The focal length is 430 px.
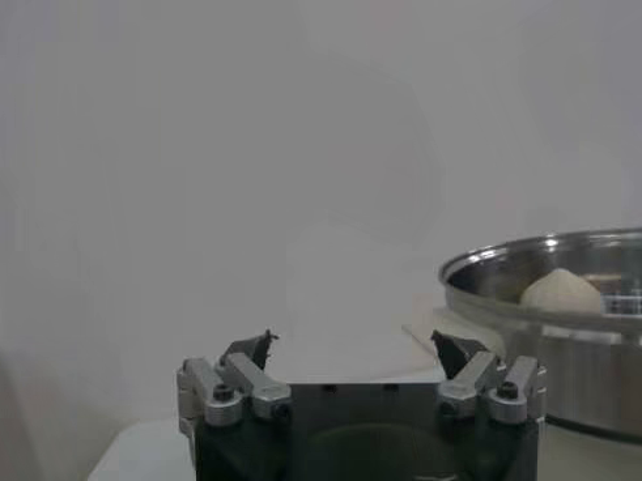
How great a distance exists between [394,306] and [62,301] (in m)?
0.50

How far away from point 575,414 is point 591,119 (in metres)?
0.59

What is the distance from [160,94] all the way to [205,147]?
0.09 m

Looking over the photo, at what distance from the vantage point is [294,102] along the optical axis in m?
0.62

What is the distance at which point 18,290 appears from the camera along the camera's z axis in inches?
25.04

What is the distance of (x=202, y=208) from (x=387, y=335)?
348 millimetres

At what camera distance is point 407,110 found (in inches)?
25.20

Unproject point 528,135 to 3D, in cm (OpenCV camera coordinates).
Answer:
(32.6, -16.5, 66.4)

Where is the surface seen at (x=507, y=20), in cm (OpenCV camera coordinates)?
(27.9, -32.9, 63.2)

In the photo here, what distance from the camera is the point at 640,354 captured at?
0.710 ft

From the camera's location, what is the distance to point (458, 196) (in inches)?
26.27

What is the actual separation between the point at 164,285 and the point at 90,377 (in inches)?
7.27

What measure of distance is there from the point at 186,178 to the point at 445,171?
389 mm

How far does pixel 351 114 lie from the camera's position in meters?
0.63

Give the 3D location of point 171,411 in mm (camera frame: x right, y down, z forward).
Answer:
(-234, 267, 676)

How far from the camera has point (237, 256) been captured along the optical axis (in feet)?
2.14

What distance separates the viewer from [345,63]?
2.041 feet

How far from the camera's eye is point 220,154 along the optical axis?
0.63m
